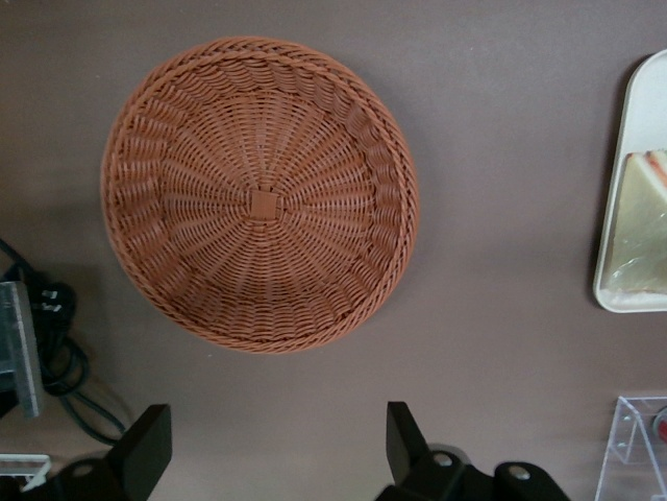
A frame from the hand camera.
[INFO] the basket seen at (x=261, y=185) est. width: 287 mm
